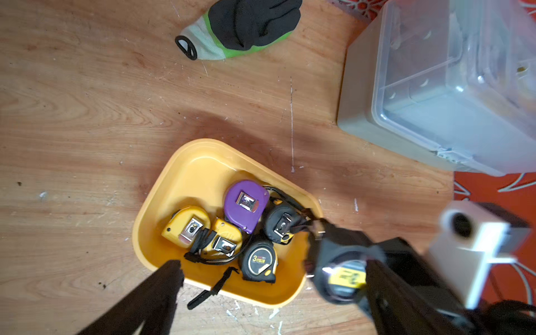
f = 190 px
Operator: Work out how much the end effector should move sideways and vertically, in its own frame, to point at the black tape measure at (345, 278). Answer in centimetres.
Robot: right: 6.5 cm, down: 6.7 cm
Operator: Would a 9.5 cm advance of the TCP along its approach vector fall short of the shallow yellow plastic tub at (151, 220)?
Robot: yes
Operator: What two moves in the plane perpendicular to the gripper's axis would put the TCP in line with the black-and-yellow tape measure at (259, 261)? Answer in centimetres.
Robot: left: 1.6 cm, down: 17.2 cm
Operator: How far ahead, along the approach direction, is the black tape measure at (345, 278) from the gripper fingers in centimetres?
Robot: 4.0 cm
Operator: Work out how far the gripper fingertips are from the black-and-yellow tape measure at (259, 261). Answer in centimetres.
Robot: 21.9 cm
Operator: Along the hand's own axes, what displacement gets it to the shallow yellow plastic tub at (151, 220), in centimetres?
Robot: left: 15.8 cm, down: 8.9 cm, forward: 12.9 cm
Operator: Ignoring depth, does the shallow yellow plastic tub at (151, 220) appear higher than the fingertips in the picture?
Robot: yes
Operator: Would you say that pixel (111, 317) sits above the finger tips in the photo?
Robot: no
